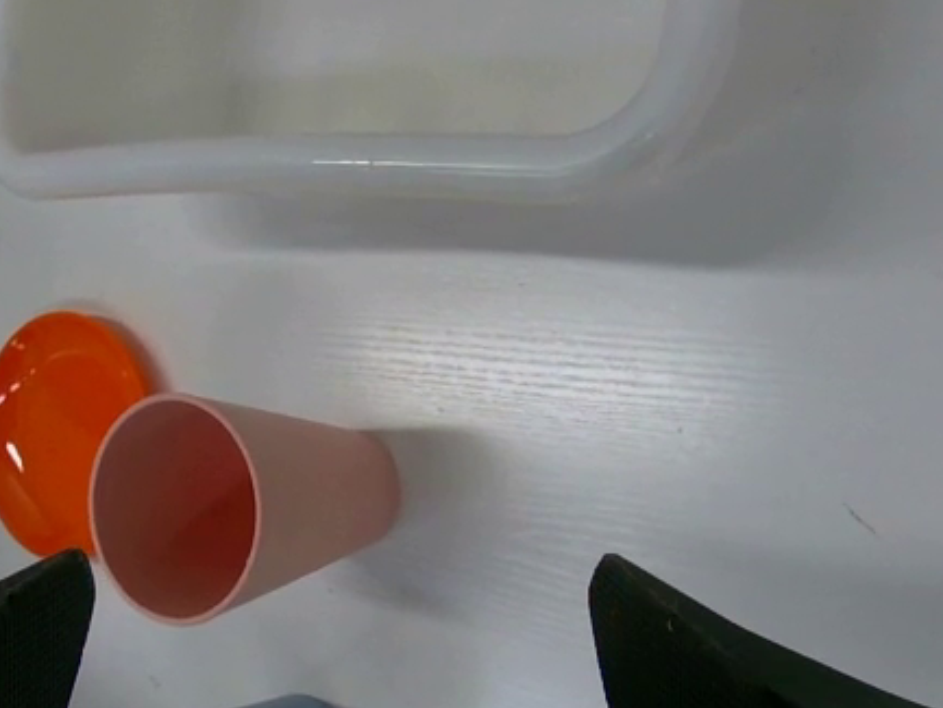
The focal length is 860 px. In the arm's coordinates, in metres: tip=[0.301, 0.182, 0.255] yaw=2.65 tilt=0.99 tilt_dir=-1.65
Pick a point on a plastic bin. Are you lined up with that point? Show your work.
Plastic bin: pixel (539, 72)
Where the gripper would land if lowered vertically: (665, 505)
Offset right in the picture ≈ -0.050 m
Offset up in the picture ≈ 0.187 m
Picture right, in the arm's axes = (cos(yaw), sin(yaw)) = (cos(2.65), sin(2.65)) = (-0.882, 0.472)
Picture up, in the arm's axes = (-sin(yaw), cos(yaw)) = (-0.472, -0.882)
Move = offset right × picture right + offset up × picture up = -0.050 × (-0.882, 0.472) + 0.187 × (-0.472, -0.882) = (-0.044, -0.189) m
New position = tip + move = (0.301, 0.182) + (-0.044, -0.189) = (0.257, -0.007) m
Distance to move = √((-0.044)² + (-0.189)²) = 0.194 m
Lined up (within 0.02 m)? 0.194 ≥ 0.02, so no
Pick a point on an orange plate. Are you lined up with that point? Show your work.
Orange plate: pixel (64, 377)
Where the gripper would land if lowered vertically: (665, 505)
Offset right in the picture ≈ -0.352 m
Offset up in the picture ≈ 0.069 m
Picture right, in the arm's axes = (cos(yaw), sin(yaw)) = (cos(2.65), sin(2.65)) = (-0.882, 0.472)
Picture up, in the arm's axes = (-sin(yaw), cos(yaw)) = (-0.472, -0.882)
Move = offset right × picture right + offset up × picture up = -0.352 × (-0.882, 0.472) + 0.069 × (-0.472, -0.882) = (0.278, -0.227) m
New position = tip + move = (0.301, 0.182) + (0.278, -0.227) = (0.579, -0.045) m
Distance to move = √(0.278² + (-0.227)²) = 0.359 m
Lined up (within 0.02 m)? 0.359 ≥ 0.02, so no
